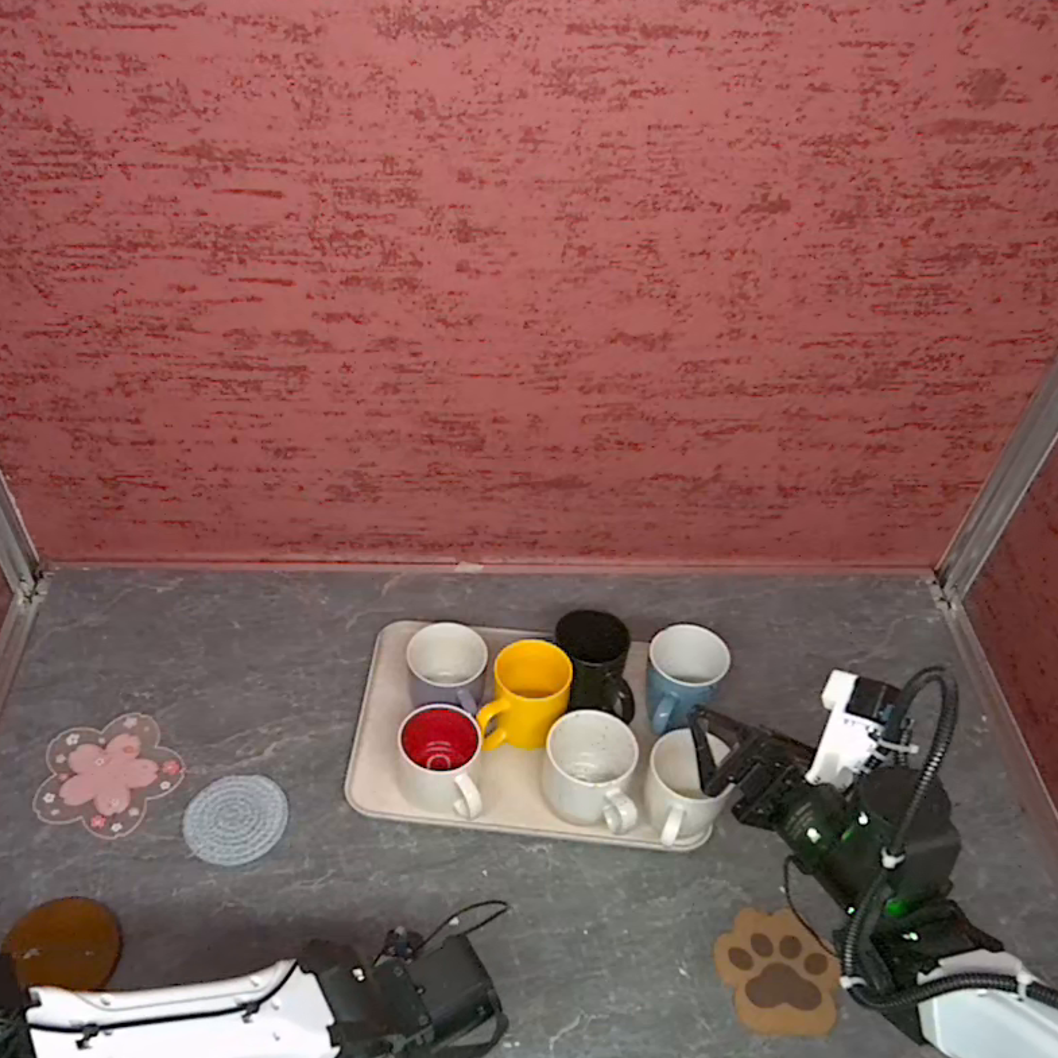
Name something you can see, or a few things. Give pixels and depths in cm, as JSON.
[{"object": "brown paw coaster", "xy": [781, 973], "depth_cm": 89.8}, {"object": "yellow mug", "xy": [534, 675], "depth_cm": 105.6}, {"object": "black mug", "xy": [595, 640], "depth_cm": 105.4}, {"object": "white mug", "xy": [589, 760], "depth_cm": 102.6}, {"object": "white mug purple band", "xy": [445, 662], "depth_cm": 109.5}]
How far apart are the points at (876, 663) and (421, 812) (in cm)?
57.3
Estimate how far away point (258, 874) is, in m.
0.98
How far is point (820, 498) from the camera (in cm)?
117.9
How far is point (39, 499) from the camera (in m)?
1.19
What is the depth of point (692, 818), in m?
0.93
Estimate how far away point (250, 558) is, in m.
1.27
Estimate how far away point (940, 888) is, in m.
0.66
